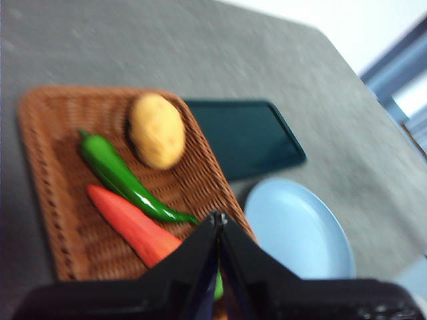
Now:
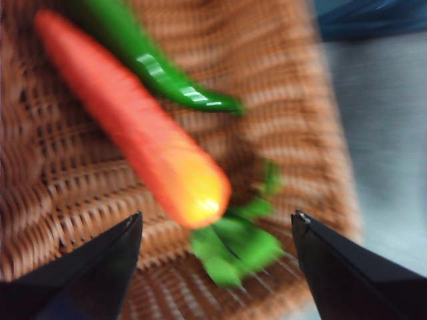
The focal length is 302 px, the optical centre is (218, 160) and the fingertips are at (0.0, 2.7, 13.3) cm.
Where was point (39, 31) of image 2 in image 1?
[89, 194]
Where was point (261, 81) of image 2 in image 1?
[205, 203]
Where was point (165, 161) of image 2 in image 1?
[163, 246]
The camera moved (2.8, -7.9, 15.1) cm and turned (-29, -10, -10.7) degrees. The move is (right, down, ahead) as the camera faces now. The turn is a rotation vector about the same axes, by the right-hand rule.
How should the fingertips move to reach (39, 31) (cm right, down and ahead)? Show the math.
Match in image 1: (89, 194)
Lens distortion: small
With the camera's turn undone = (89, 194) rotated by (29, 10, 10.7) degrees = (150, 16)
Disparity in x = 150 - 39 = 111 px
Pixels from centre = 150 - 218 = -68 px
Depth = (focal length × move right - pixels from centre × move ahead) / disparity = (302 × 2.8 - (-68) × 15.1) / 111 = (845.6 - (-1026.8)) / 111 = 1872.4 / 111 = 16.9 cm
Right of the camera = (x - centre x) × depth / focal length = (39 - 218) × 16.9 / 302 = -10.0 cm
Down from the camera = (y - centre y) × depth / focal length = (31 - 160) × 16.9 / 302 = -7.2 cm
From the fingertips = (right, down, depth) - fingertips = (-10.0, -7.2, 16.9) - (0.0, 2.7, 13.3) = (-10.0, -9.9, 3.6) cm
If I closed now, would that point be between the fingertips? no
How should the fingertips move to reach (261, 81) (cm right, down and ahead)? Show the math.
Match in image 1: (205, 203)
Lens distortion: small
With the camera's turn undone = (205, 203) rotated by (29, 10, 10.7) degrees = (267, 47)
Disparity in y = 47 - 81 = -34 px
Pixels from centre = 47 - 160 = -113 px
Depth = (focal length × move down - pixels from centre × move ahead) / disparity = (302 × (-7.9) - (-113) × 15.1) / (-34) = (-2385.8 - (-1706.3)) / (-34) = -679.5 / (-34) = 20.0 cm
Right of the camera = (x - centre x) × depth / focal length = (261 - 218) × 20.0 / 302 = 2.8 cm
Down from the camera = (y - centre y) × depth / focal length = (81 - 160) × 20.0 / 302 = -5.2 cm
From the fingertips = (right, down, depth) - fingertips = (2.8, -5.2, 20.0) - (0.0, 2.7, 13.3) = (2.8, -7.9, 6.7) cm
If I closed now, would that point be between the fingertips? no
